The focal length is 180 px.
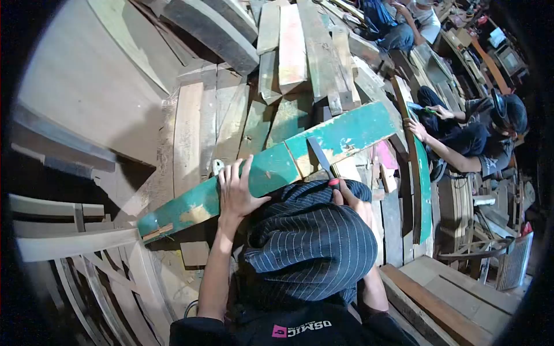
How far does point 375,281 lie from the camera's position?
26.6 cm

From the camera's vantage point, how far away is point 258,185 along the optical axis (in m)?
0.422

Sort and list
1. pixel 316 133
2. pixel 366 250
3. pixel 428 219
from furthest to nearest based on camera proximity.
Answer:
1. pixel 428 219
2. pixel 316 133
3. pixel 366 250

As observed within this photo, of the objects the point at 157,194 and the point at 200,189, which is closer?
the point at 200,189

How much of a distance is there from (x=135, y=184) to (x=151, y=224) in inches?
8.15

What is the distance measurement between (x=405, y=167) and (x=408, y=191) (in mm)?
134

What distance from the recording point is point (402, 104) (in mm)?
752

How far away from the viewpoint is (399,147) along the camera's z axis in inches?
30.08

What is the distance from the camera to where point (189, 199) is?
45.5 centimetres

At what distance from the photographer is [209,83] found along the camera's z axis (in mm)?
679

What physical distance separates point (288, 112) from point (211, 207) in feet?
1.182

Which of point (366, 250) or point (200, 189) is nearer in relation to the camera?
point (366, 250)

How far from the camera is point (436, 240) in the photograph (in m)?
0.756

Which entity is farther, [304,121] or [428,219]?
[428,219]

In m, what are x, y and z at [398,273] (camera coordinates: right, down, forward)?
(0.535, 0.466, 0.574)

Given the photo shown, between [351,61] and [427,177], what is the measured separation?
0.681m

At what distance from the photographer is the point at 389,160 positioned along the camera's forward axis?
79.0 centimetres

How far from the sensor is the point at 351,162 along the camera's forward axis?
2.376 feet

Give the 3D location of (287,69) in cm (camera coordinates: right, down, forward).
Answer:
(2.0, -34.1, 52.6)

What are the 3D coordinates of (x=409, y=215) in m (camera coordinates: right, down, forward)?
(0.697, 0.239, 0.755)

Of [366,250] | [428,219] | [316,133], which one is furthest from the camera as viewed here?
[428,219]

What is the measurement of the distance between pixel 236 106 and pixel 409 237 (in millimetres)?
1087

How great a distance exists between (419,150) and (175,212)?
1062 millimetres
